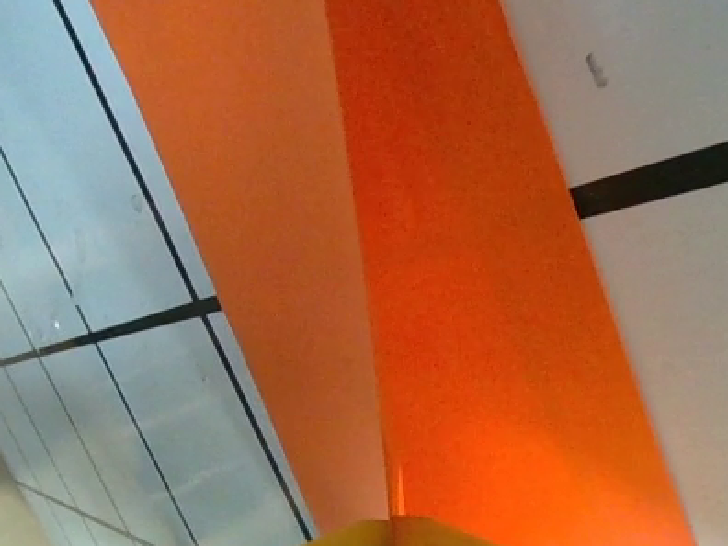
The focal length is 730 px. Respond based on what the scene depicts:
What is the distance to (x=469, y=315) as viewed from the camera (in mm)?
97

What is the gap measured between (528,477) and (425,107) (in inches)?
2.08

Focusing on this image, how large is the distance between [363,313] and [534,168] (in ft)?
0.159

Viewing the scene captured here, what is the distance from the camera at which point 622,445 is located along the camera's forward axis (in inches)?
3.65

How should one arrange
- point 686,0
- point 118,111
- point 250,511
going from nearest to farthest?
point 686,0 < point 118,111 < point 250,511

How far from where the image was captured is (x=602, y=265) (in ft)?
0.285

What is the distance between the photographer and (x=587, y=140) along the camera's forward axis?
0.082 metres

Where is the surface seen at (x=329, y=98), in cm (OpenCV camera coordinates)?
(-0.5, -2.6, 11.0)

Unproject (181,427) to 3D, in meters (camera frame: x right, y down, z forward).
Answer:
(-0.058, 0.049, 0.229)

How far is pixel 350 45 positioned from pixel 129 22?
0.073m

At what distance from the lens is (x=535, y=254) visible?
9.0 cm

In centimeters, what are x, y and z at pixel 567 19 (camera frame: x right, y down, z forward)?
(2.2, -2.7, 7.8)

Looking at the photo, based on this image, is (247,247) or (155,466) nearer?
(247,247)

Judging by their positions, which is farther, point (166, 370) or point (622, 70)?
point (166, 370)

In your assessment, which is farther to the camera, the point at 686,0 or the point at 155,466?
the point at 155,466

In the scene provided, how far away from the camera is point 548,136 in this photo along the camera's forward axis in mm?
85

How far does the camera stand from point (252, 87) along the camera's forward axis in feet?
0.409

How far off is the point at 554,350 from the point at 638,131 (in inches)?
1.19

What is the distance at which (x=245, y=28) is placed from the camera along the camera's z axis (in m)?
0.119

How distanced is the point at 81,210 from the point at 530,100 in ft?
0.547

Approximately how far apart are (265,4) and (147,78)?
50 mm

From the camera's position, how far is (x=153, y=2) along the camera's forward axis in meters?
0.138

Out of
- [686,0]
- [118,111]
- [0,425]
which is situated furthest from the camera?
[0,425]
